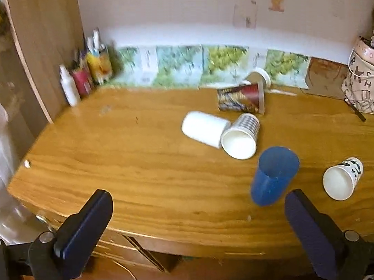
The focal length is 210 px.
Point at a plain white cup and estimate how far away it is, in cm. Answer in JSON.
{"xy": [204, 128], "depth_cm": 42.6}
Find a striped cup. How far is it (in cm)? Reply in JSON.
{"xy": [242, 135], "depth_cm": 39.9}
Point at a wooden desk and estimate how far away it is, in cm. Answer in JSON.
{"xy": [127, 170], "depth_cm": 40.5}
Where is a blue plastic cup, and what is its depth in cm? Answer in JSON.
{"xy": [273, 174], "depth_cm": 28.3}
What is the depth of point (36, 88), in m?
0.437
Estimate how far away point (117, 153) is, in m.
0.436
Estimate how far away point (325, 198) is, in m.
0.341
